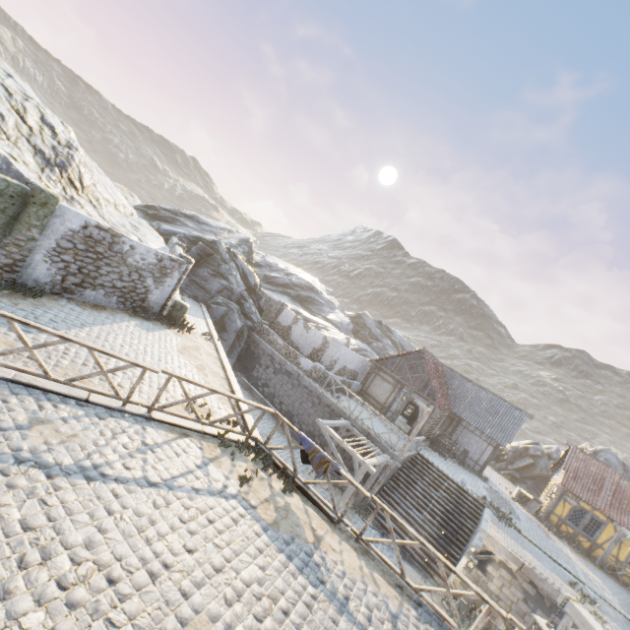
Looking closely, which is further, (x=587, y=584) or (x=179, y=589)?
(x=587, y=584)

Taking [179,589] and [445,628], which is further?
[445,628]

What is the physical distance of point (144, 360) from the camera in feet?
34.2

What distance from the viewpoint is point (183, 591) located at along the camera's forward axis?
184 inches

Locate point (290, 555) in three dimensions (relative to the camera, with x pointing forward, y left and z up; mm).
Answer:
(6457, 494, -4934)

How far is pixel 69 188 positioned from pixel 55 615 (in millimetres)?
17857

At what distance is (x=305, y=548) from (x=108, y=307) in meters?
11.4

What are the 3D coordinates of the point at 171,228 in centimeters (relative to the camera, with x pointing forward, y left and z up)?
(2745, 1248, 751)

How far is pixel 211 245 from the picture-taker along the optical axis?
82.9ft

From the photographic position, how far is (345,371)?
23828 mm

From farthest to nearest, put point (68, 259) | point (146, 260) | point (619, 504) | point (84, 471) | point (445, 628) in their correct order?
point (619, 504), point (146, 260), point (68, 259), point (445, 628), point (84, 471)

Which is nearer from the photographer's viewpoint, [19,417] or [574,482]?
[19,417]

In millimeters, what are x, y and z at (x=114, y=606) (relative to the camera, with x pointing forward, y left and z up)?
(4039, 2569, -3742)

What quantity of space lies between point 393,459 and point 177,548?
552 inches

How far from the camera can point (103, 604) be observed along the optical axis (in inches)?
157

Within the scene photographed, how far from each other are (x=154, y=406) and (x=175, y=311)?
26.3 feet

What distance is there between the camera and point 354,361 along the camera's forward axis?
79.0ft

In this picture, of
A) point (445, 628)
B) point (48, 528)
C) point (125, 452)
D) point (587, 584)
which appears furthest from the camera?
point (587, 584)

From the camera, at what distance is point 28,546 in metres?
4.09

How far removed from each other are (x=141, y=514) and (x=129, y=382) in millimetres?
4313

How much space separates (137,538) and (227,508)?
200 cm

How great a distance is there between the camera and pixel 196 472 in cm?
707

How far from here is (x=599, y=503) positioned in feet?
67.9
